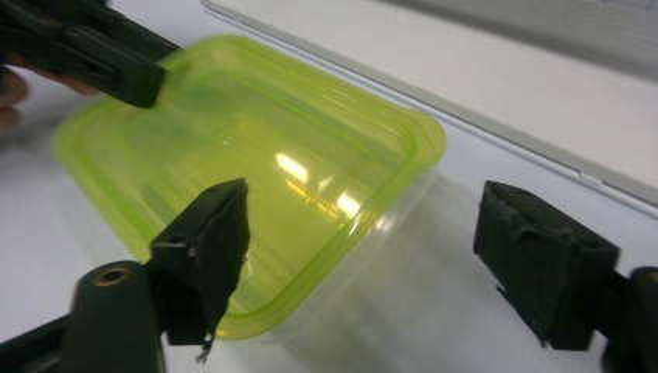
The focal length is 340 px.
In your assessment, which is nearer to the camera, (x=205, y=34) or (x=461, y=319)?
(x=461, y=319)

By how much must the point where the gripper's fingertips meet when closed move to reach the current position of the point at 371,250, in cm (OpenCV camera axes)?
(1.2, 2.2, 4.6)

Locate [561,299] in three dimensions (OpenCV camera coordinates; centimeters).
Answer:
(5.0, 2.4, 7.1)

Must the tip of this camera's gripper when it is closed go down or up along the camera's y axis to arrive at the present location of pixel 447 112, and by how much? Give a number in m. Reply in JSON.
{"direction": "up", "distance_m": 0.052}

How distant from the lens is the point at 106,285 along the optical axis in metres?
0.064

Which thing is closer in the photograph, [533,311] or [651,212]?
[533,311]

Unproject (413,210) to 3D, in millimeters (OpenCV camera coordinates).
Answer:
(43, 12, 169)

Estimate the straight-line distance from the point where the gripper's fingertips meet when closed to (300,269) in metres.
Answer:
0.052

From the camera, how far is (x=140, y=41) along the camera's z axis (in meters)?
0.198

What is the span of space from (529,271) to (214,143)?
183 millimetres

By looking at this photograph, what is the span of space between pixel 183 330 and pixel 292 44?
23.6cm

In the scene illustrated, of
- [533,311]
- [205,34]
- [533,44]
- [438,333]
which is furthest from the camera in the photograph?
[205,34]

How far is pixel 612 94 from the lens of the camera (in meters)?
0.183

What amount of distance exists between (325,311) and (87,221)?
0.143 meters

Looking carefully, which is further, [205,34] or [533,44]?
[205,34]

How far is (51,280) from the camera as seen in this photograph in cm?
16.7

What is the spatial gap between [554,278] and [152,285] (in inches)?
3.33

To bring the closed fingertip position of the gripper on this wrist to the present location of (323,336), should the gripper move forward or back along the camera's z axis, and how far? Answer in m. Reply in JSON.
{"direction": "forward", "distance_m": 0.026}

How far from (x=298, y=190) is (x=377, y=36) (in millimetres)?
133

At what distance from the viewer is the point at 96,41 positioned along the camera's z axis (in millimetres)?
164

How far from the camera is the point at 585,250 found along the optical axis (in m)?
0.066

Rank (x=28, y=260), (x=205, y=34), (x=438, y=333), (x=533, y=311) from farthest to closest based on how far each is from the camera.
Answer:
1. (x=205, y=34)
2. (x=28, y=260)
3. (x=438, y=333)
4. (x=533, y=311)

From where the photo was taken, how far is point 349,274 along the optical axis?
0.152 metres

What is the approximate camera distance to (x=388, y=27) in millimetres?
245

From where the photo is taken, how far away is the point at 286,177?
0.617 ft

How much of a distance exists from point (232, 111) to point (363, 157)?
98mm

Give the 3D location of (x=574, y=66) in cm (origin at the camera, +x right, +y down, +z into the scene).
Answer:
(14.8, -7.2, 20.0)
